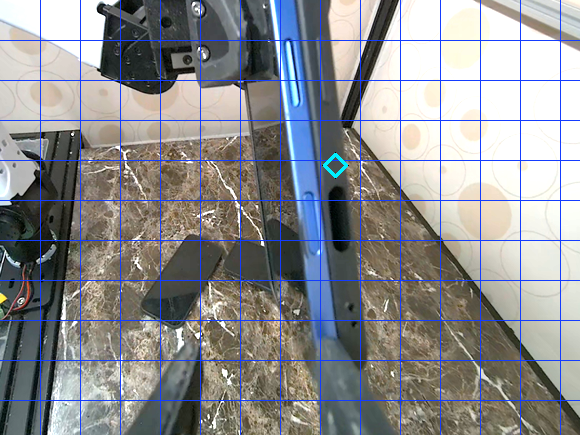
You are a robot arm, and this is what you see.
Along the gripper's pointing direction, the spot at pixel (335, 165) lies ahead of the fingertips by 2.4 centimeters.
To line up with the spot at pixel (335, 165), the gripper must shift right.
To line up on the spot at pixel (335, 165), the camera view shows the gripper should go up.
